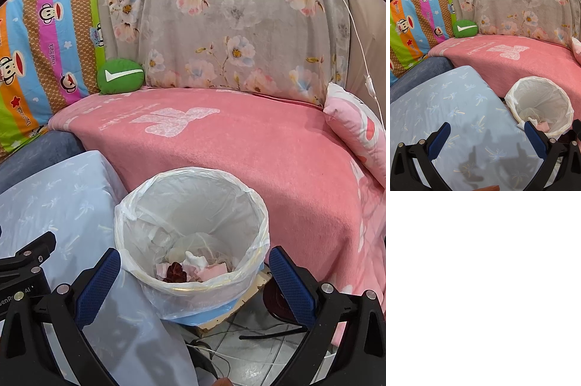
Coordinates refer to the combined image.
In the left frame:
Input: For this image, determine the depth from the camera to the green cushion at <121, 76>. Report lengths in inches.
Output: 40.2 inches.
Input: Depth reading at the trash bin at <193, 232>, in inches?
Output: 18.1 inches.
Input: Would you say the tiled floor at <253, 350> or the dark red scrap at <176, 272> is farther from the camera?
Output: The tiled floor.
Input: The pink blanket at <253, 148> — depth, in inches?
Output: 15.4 inches.
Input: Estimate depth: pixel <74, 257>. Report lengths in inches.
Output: 9.3 inches.
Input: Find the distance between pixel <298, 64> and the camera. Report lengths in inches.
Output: 22.9 inches.
